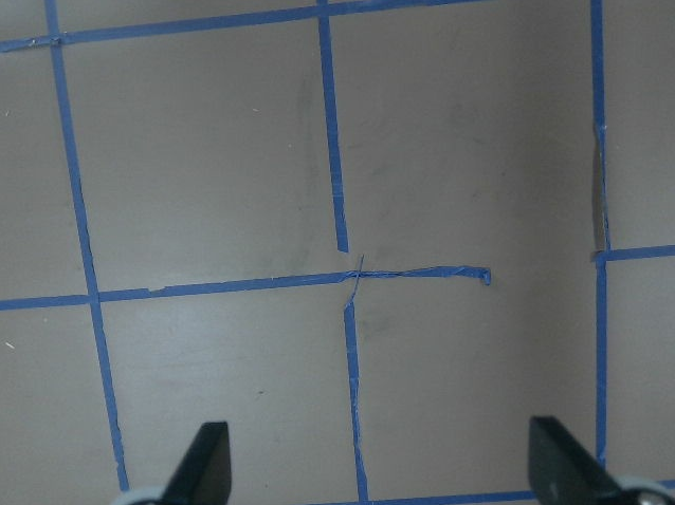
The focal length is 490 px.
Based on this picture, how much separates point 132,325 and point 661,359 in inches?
20.06

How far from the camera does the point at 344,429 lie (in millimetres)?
487

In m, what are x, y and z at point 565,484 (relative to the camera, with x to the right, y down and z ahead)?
(0.057, 0.058, 0.121)

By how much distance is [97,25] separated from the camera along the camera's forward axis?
0.436 m

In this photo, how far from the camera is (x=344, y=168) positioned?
448 mm

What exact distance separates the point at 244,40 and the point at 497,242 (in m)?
0.291

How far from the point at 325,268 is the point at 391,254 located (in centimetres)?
6.4

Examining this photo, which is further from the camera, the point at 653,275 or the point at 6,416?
the point at 6,416

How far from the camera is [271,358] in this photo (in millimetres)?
478

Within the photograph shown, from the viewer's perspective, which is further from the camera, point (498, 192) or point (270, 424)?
point (270, 424)

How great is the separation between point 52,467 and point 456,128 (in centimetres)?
52.5

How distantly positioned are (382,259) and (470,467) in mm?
229

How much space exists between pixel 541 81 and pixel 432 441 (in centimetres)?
35.2

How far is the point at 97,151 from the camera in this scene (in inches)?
17.84

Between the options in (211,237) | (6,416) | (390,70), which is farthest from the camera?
(6,416)

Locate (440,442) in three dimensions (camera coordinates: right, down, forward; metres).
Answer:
(0.102, 0.188, 0.486)

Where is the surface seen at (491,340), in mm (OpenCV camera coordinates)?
(147, 84, 468)

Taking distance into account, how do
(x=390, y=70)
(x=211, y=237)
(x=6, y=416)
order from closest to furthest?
(x=390, y=70) → (x=211, y=237) → (x=6, y=416)

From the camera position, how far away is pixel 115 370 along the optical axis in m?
0.486

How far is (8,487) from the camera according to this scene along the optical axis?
0.510 metres

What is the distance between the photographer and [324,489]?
498 mm

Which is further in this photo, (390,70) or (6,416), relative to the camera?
(6,416)

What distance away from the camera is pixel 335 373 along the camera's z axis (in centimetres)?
47.9
